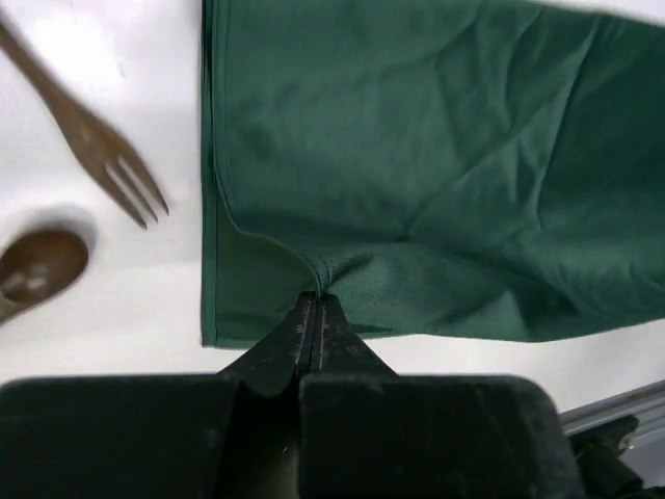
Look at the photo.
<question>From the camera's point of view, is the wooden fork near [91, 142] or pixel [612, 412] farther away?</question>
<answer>Pixel [612, 412] lies farther out.</answer>
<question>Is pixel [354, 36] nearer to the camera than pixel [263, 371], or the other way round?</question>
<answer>Pixel [263, 371] is closest.</answer>
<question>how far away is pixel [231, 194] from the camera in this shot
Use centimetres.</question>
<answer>It's roughly 21.1 cm from the lens.</answer>
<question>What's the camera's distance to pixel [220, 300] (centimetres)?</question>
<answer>The camera is 24.0 cm from pixel [220, 300].</answer>
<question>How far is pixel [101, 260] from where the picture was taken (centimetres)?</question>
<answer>Approximately 20.9 cm.</answer>
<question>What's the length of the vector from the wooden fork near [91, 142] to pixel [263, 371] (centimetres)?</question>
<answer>16.1 cm or so.</answer>
